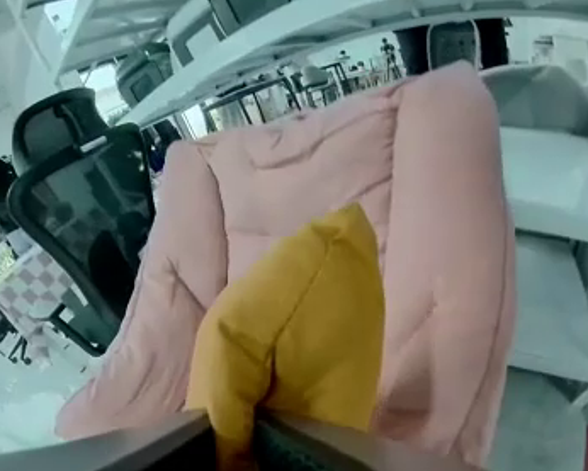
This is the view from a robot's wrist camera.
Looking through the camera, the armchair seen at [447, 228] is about 29.1 cm away.
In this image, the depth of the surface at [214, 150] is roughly 55.7 cm.
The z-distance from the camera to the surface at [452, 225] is 28.7 cm.
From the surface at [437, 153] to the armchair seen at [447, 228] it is 10.1 cm.
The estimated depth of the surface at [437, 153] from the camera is 32.4 cm.
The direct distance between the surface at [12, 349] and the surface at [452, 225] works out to 317.8 cm.
